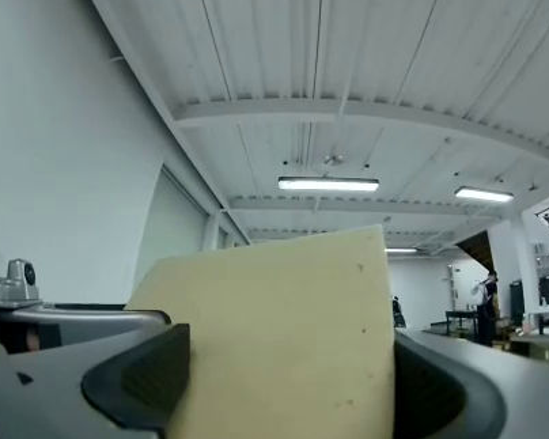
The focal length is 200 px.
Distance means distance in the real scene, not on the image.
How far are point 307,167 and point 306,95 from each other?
1.02 metres

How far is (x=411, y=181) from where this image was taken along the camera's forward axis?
253.2 centimetres

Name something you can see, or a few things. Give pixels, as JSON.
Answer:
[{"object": "pale sheet", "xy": [287, 407]}]

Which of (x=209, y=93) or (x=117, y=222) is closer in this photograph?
(x=117, y=222)

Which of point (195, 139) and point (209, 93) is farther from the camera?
point (195, 139)

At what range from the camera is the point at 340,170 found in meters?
2.50

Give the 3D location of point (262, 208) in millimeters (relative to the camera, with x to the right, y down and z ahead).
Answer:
(-186, -177, 3287)

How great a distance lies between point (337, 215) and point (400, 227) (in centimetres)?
164.0

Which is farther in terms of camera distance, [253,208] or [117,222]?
[253,208]

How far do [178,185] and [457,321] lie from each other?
252.47 inches

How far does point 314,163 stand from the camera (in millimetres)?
2409

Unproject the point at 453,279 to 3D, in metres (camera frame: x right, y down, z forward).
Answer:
(4.885, 1.586, 4.344)

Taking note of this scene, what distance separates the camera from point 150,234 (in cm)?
184.2

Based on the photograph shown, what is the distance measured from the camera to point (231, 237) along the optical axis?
415.2 centimetres

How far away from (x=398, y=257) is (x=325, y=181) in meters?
3.90

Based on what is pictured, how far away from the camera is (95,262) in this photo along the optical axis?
105.3cm

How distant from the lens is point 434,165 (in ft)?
7.01

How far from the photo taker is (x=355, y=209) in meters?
3.18
